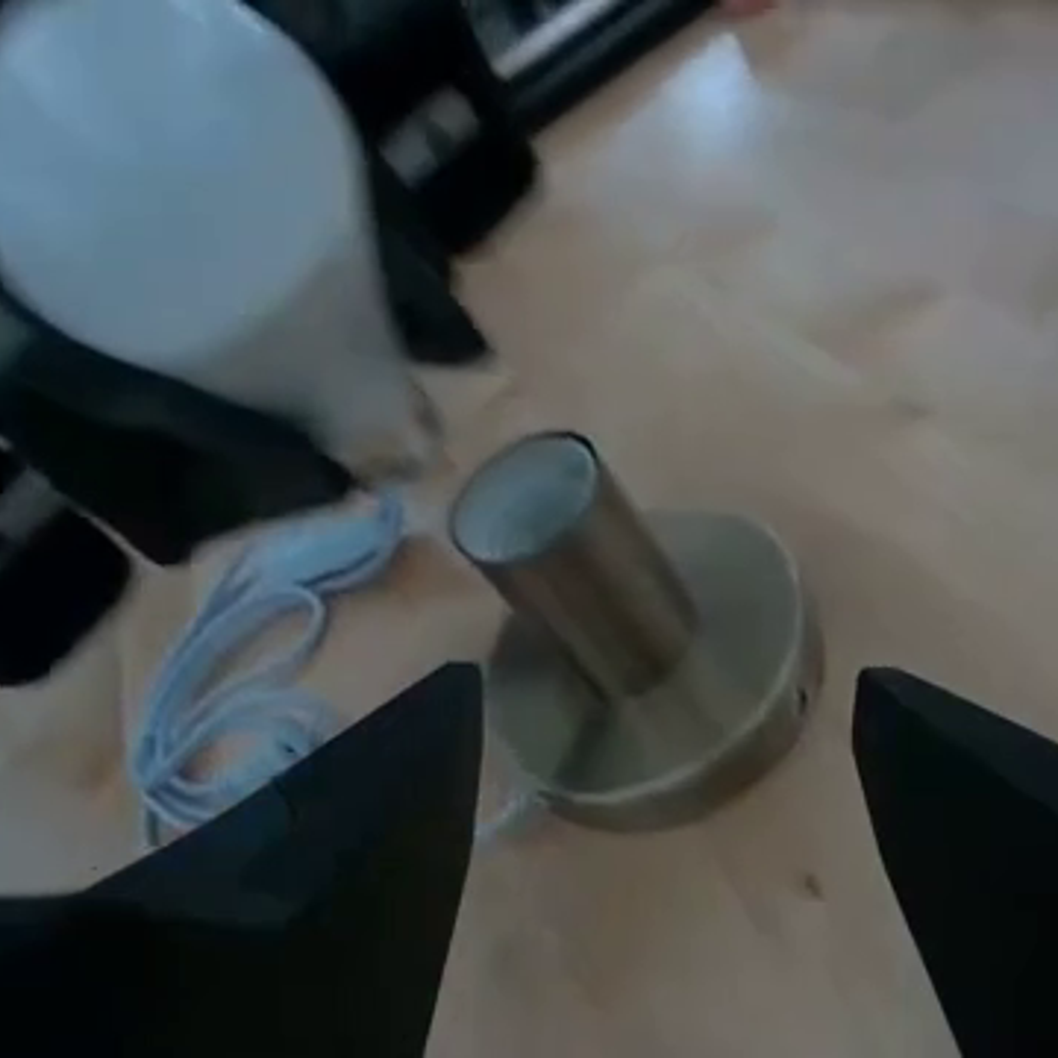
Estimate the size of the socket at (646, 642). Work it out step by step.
Physical span: about 8.5 cm
Edge pixels: (615, 485), (681, 820)
Span in pixels = sqrt((681 - 615)^2 + (820 - 485)^2) = 341 px
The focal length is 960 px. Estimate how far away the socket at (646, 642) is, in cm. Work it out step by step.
Depth = focal length * physical span / span in pixels = 960 * 8.5 / 341 = 23.9 cm
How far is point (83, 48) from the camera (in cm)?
14.7
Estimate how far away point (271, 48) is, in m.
0.15
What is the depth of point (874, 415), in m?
0.30
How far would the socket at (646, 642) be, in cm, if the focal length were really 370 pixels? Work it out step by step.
Depth = focal length * physical span / span in pixels = 370 * 8.5 / 341 = 9.2 cm
